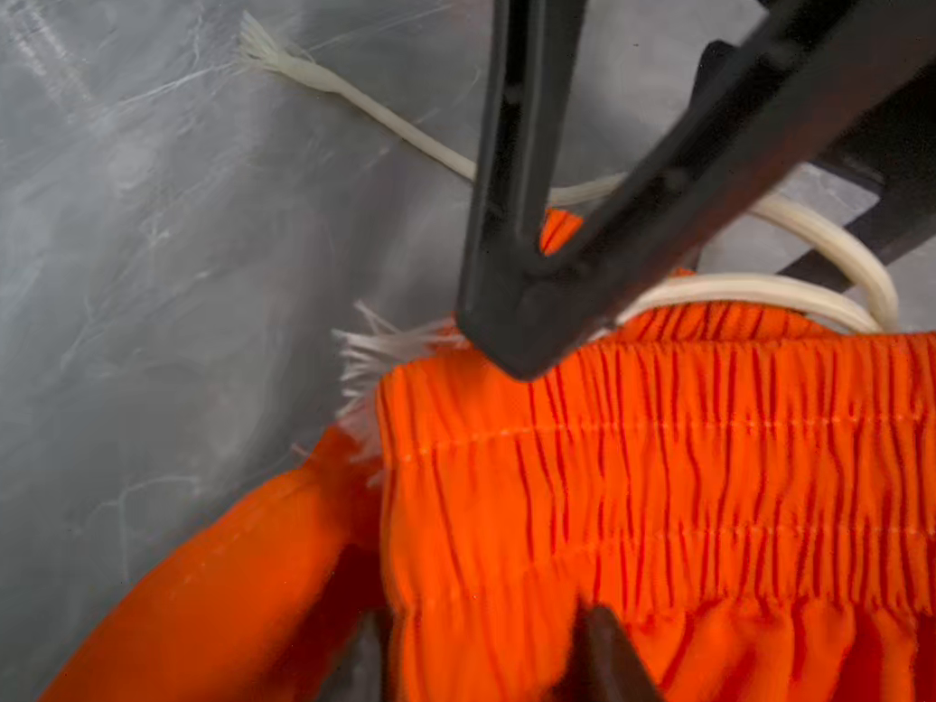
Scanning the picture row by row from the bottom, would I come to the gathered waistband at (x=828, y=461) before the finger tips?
No.

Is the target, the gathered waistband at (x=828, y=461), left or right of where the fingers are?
The side of the gripper that the gathered waistband at (x=828, y=461) is on is the right.

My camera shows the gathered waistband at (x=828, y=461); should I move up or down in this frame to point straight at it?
To face the gathered waistband at (x=828, y=461) head-on, the arm should shift in its camera frame up.

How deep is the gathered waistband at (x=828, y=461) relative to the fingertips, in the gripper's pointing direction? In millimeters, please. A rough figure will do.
The gathered waistband at (x=828, y=461) lies ahead of the gripper tips, along the gripper axis, by 25 mm.

